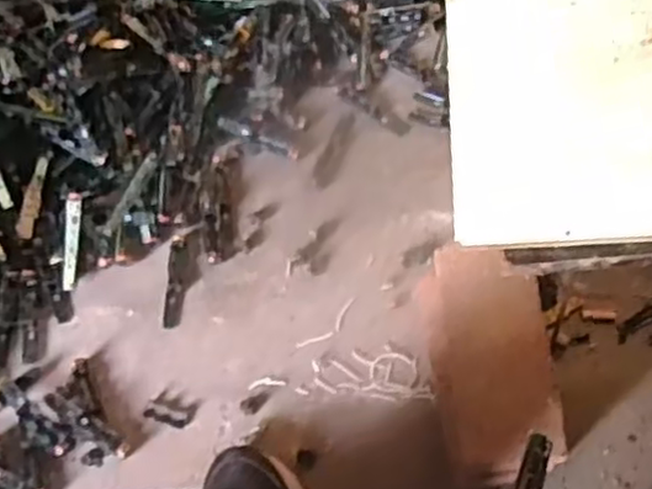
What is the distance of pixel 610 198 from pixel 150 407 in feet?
1.95

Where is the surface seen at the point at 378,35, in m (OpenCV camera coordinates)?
(0.068, -0.258, 0.972)

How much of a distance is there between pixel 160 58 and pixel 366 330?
39.6 cm

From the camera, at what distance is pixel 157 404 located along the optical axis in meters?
0.87

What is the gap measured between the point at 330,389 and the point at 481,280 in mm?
210

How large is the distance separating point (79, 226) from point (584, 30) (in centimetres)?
64.6

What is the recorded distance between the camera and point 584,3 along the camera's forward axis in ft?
1.49

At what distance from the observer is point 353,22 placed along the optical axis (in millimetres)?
980

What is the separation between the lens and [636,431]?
761mm

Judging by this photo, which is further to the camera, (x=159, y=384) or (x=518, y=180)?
(x=159, y=384)

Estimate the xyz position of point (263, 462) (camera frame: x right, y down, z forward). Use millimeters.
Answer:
(-54, 208, 792)

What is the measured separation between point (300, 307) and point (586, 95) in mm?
512

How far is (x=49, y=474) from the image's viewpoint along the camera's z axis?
85.6cm

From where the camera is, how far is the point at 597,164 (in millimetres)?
411

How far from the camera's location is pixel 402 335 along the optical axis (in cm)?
84.4

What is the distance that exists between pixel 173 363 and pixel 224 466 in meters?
0.14

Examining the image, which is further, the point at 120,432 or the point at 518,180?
the point at 120,432

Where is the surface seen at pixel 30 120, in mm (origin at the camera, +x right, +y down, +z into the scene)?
(-307, -136, 936)

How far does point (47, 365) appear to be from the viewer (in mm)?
916

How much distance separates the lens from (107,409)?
870 mm
